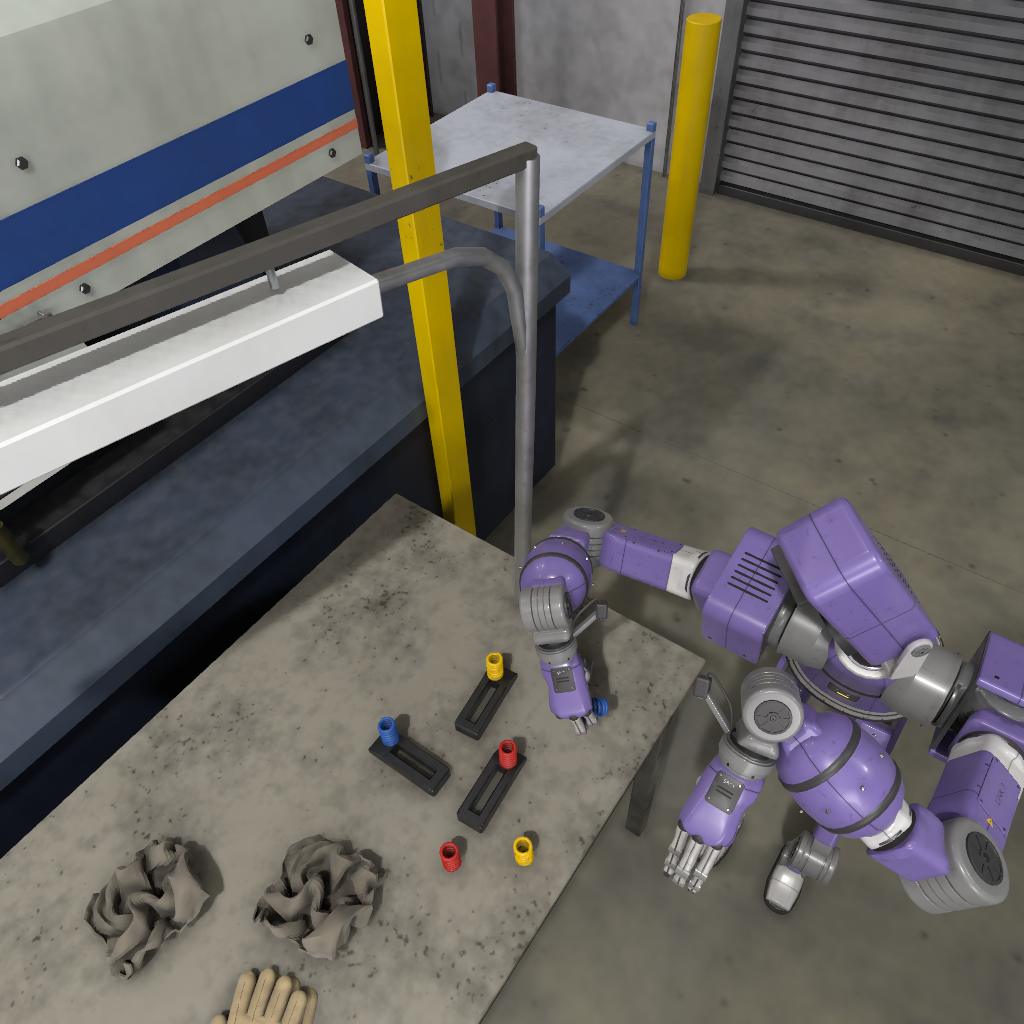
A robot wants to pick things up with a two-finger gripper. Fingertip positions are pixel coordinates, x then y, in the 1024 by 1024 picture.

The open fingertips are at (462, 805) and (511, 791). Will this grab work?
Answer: No

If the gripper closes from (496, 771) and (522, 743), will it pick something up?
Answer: Yes

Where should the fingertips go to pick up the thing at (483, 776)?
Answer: [[476, 774], [508, 804]]

